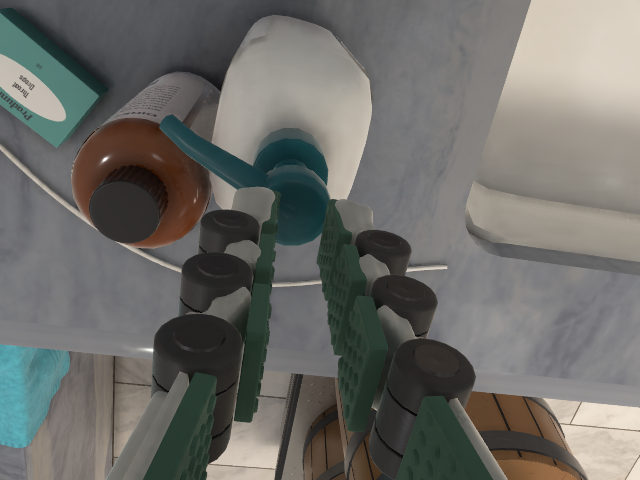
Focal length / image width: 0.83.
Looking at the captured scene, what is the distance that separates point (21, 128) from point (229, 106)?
23.6 centimetres

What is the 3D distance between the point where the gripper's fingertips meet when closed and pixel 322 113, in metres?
0.09

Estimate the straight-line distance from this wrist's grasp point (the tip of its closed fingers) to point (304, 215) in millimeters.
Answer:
31

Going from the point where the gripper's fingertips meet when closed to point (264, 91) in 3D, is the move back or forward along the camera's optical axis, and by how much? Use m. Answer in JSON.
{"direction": "forward", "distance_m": 0.066}

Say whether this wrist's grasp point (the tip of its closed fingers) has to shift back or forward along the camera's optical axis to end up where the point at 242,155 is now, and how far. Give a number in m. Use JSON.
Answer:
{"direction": "forward", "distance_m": 0.074}

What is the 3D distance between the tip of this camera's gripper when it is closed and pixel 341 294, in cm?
2.7

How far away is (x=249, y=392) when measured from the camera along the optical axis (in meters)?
0.10

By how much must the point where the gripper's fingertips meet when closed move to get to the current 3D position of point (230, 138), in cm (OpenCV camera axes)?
(-3.2, -4.7, 7.6)

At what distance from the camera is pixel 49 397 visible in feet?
3.16

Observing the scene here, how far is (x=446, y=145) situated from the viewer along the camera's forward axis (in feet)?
1.34

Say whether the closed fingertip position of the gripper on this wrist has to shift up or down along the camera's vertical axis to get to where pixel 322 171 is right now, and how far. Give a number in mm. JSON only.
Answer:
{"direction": "up", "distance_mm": 31}

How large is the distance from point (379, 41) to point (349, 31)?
0.02 m

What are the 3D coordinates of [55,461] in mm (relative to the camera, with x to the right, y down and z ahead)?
(-543, 454, 1102)

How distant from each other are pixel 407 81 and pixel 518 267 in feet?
0.62

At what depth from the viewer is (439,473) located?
0.08m

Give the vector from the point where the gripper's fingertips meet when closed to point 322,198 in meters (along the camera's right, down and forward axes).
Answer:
(0.006, -0.018, 0.026)

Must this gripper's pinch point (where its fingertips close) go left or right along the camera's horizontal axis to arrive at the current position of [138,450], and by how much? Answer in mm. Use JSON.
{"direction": "left", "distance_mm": 18}

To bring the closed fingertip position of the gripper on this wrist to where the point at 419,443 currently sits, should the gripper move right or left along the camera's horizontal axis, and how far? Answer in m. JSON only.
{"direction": "right", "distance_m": 0.022}

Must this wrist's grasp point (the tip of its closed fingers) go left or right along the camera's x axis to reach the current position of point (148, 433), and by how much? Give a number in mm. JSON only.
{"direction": "left", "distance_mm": 18}

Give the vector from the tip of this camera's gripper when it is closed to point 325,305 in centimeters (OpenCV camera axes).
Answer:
(1.0, 5.2, 31.6)
